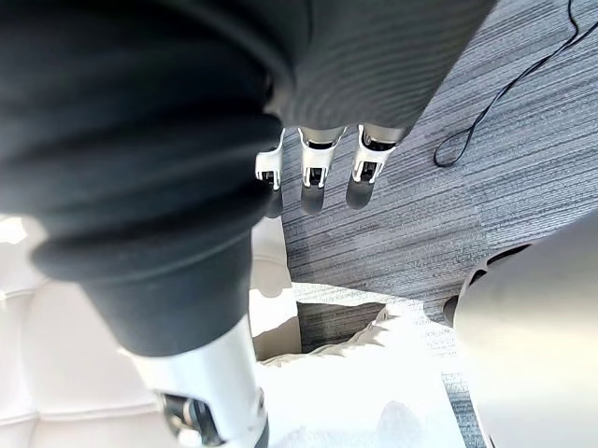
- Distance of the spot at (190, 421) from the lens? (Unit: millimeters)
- Approx. 69 millimeters.
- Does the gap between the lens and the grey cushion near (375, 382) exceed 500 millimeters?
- No.
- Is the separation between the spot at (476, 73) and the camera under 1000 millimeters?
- Yes.
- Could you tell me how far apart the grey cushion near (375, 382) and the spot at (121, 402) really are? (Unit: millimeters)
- Approx. 313 millimeters.
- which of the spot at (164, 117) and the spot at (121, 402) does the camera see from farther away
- The spot at (121, 402).
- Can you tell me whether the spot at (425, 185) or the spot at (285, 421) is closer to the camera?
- The spot at (285, 421).
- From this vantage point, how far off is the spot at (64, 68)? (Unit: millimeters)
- Approx. 36 millimeters.
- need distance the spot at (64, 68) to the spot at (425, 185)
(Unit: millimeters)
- Approx. 644 millimeters.
